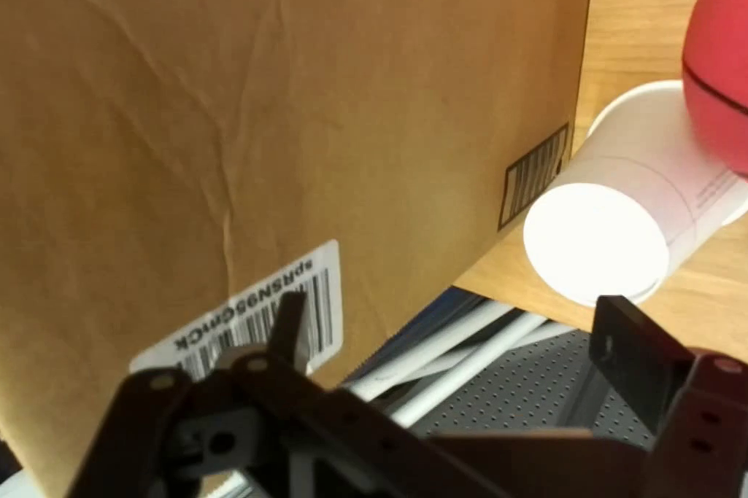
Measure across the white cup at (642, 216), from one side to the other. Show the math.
True size ≈ 6.6 cm
Edges: (581, 146), (682, 261)
Size in pixels = √((682 − 581)² + (261 − 146)²) = 153 px
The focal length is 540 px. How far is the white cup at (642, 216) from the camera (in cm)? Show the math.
Depth = focal length × true size ÷ size in pixels = 540 × 6.6 ÷ 153 = 23.3 cm
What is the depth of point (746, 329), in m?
0.304
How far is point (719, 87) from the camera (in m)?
0.215
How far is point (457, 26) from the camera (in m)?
0.207
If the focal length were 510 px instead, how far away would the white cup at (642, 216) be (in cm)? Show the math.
Depth = focal length × true size ÷ size in pixels = 510 × 6.6 ÷ 153 = 22.0 cm
